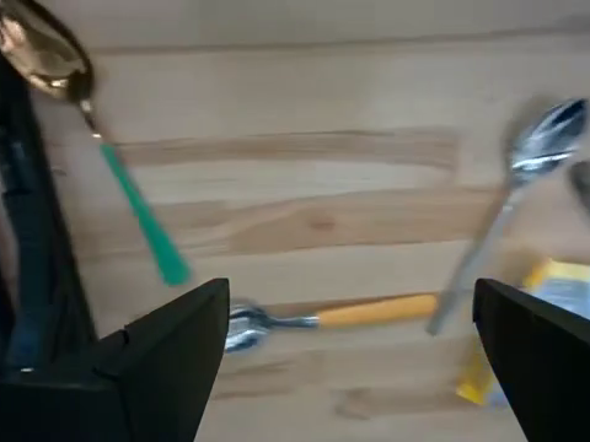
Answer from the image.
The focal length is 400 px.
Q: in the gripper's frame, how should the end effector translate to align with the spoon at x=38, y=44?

17.7 cm to the left, then 7.6 cm up

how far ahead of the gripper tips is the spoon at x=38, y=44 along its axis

15.8 cm

